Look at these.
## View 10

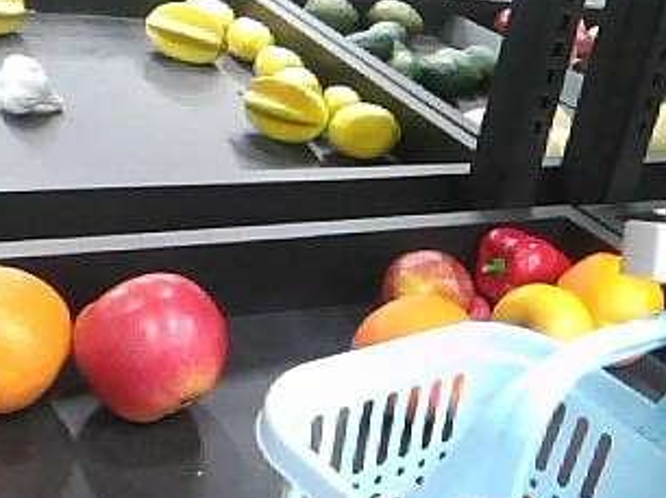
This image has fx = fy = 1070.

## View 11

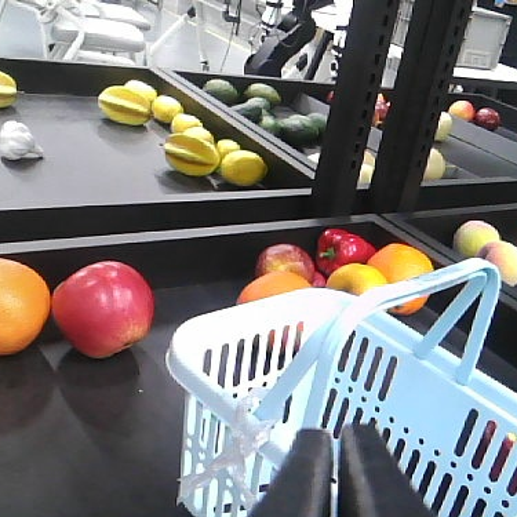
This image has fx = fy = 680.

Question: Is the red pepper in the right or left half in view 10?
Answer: right

